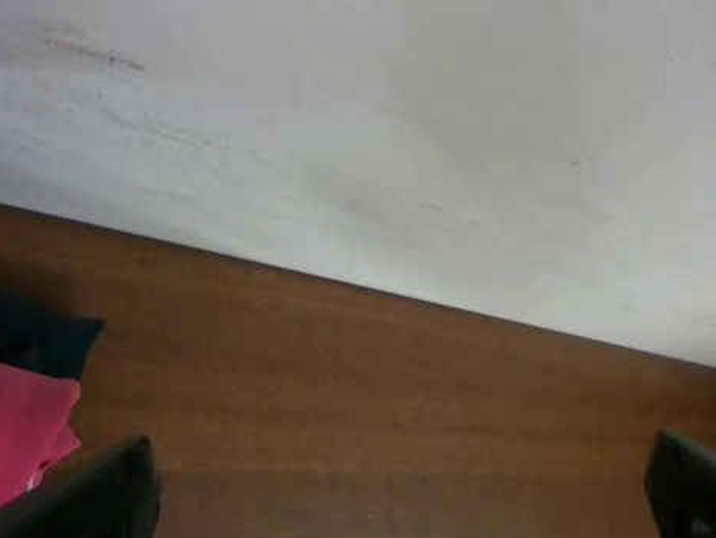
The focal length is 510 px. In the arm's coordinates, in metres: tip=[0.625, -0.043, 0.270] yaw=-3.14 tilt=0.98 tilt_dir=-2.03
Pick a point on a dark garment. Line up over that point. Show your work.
Dark garment: at (41, 339)
Going straight down, the gripper lands at: (152, 473)
Gap right in the picture ≈ -0.073 m
Gap up in the picture ≈ 0.065 m
Picture right, in the arm's axes = (cos(yaw), sin(yaw)) = (cos(-3.14), sin(-3.14)) = (-1.000, -0.002)
Picture up, in the arm's axes = (-sin(yaw), cos(yaw)) = (0.002, -1.000)
Move = gap right * picture right + gap up * picture up = -0.073 * (-1.000, -0.002) + 0.065 * (0.002, -1.000) = (0.073, -0.065) m
Goal = tip + move = (0.625, -0.043) + (0.073, -0.065) = (0.698, -0.108) m
Distance to move = sqrt(0.073^2 + (-0.065)^2) = 0.098 m
Already lined up (within 0.02 m)? 0.098 >= 0.02, so no
